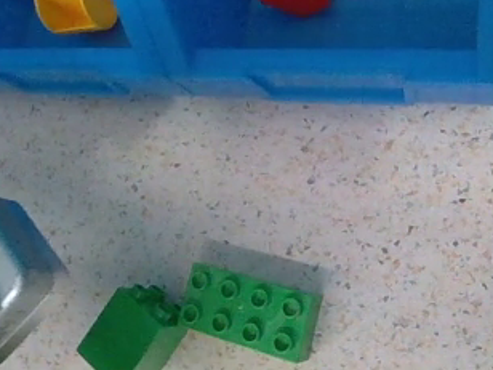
### How wide is the small green brick @ 236,308, so I know how far to open the claw, in centimetres?
3.0 cm.

### How long is the small green brick @ 236,308 please, in centimetres?
6.4 cm.

